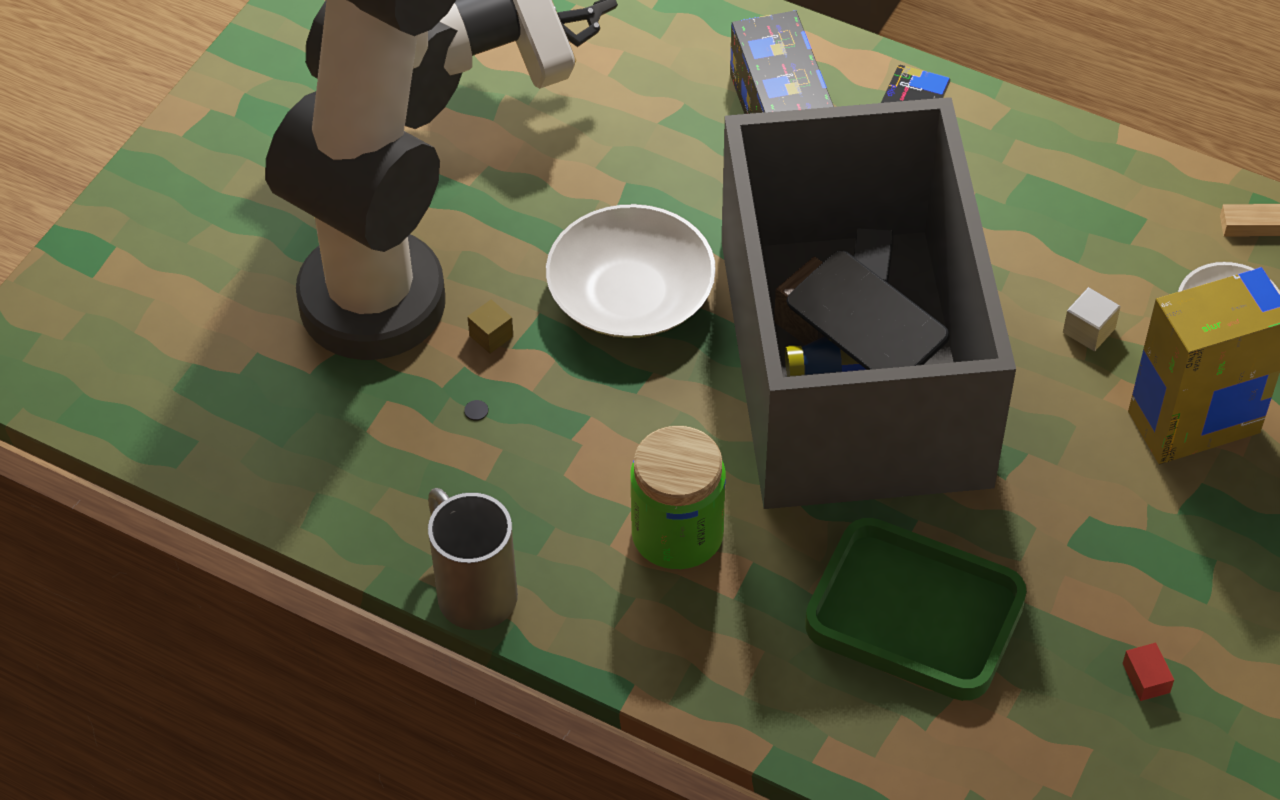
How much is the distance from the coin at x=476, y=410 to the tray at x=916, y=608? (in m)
0.43
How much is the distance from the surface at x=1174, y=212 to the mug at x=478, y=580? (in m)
0.77
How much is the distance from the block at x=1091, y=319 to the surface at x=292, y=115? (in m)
0.72
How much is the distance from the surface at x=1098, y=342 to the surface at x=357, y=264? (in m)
0.66
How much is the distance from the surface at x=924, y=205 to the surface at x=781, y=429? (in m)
0.34
